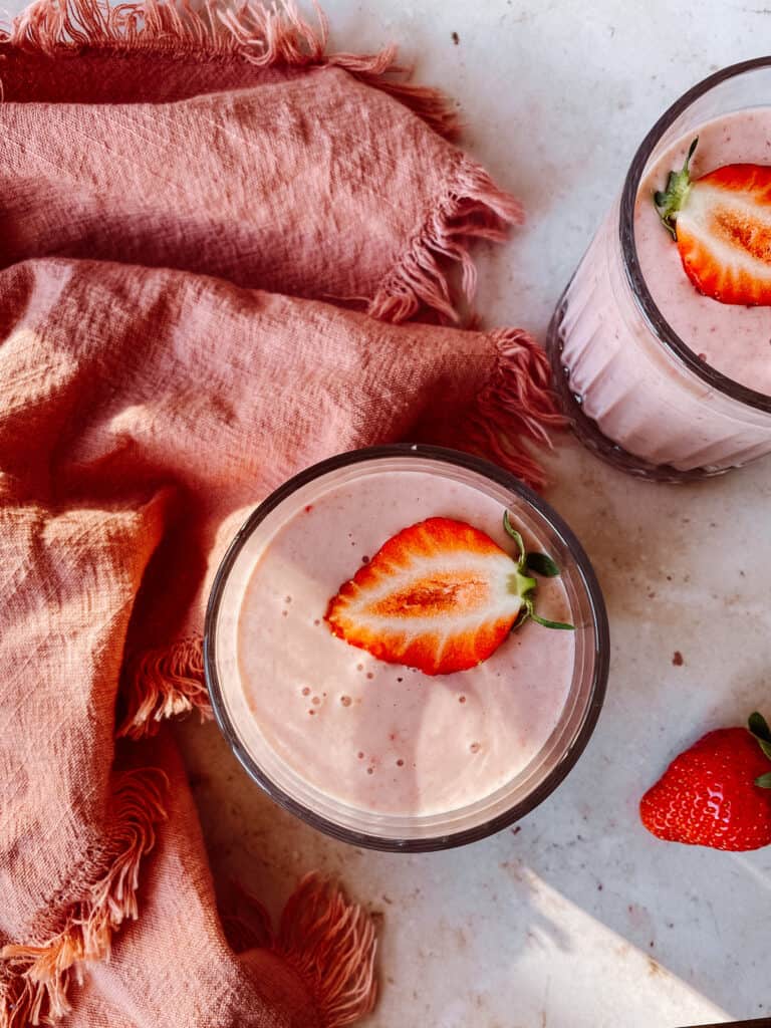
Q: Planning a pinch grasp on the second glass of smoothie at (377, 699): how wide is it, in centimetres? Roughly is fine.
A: roughly 8 cm
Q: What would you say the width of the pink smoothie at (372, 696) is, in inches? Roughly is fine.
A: roughly 3 in
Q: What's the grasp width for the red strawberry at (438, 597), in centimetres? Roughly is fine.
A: roughly 3 cm
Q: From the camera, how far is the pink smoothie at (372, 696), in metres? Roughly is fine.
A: roughly 0.30 m
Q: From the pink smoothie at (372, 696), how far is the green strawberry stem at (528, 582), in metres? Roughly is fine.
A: roughly 0.04 m
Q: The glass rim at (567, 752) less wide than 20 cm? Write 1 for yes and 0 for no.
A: 1
